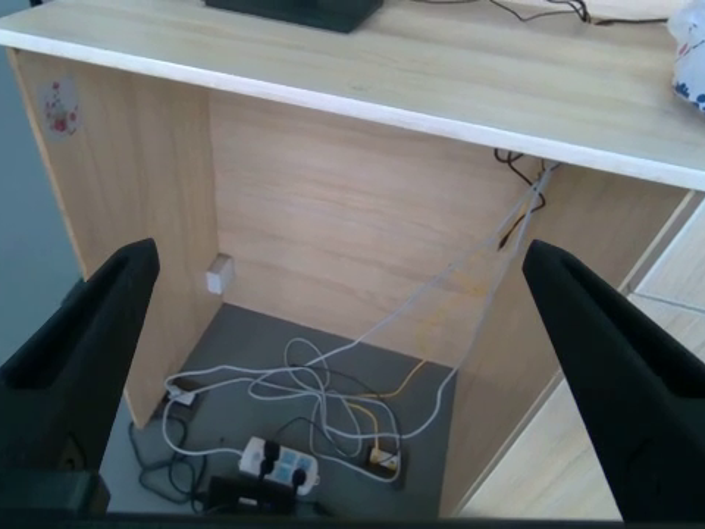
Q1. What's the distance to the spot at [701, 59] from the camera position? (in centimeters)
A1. 52.5

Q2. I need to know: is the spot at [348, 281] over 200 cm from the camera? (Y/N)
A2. N.

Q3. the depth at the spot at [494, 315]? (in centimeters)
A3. 110.4

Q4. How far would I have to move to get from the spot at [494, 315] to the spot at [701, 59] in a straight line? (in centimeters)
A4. 66.3

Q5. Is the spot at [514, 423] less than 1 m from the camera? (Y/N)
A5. Y.

